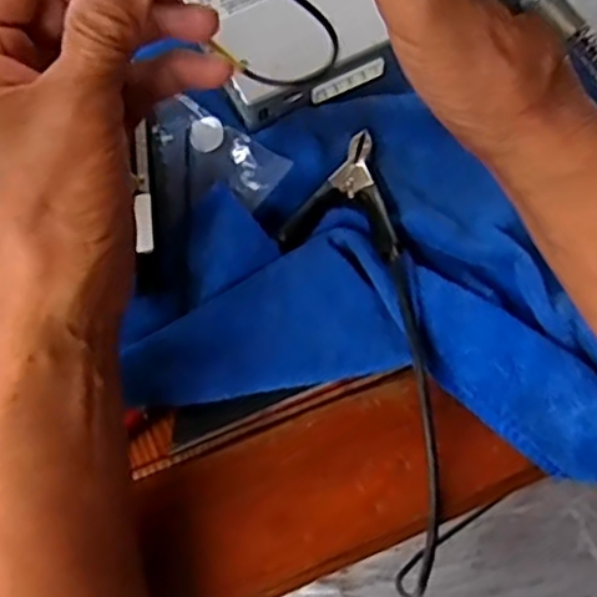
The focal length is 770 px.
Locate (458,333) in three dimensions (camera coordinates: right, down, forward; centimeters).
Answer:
(7.0, 1.5, 34.1)

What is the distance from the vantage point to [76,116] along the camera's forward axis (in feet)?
0.814

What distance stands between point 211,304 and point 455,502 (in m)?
0.134

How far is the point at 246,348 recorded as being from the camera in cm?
34.4

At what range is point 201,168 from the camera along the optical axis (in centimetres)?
38.1

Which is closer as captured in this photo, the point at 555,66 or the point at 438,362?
the point at 555,66

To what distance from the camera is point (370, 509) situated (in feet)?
1.084

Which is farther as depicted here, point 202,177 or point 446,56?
point 202,177

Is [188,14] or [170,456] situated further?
[170,456]

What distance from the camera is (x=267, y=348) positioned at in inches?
13.58

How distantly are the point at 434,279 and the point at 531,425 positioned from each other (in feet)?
0.247

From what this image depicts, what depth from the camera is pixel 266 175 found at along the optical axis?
0.382 meters

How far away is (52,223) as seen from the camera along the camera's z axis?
0.247 metres

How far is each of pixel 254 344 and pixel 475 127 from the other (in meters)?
0.136

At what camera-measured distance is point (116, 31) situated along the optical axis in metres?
0.254

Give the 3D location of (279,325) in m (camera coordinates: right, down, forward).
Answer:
(-0.008, 0.012, 0.347)

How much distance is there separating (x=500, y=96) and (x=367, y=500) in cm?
17.4

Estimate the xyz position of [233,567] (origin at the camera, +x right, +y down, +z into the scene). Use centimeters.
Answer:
(-2.6, 10.7, 31.9)

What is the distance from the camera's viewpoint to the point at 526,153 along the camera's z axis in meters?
0.274

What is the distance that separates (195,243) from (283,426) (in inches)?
3.75

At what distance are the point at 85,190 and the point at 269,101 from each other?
0.154 meters

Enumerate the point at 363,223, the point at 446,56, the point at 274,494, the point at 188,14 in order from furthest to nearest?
the point at 363,223 → the point at 274,494 → the point at 188,14 → the point at 446,56

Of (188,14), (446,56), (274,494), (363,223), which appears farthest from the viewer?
(363,223)
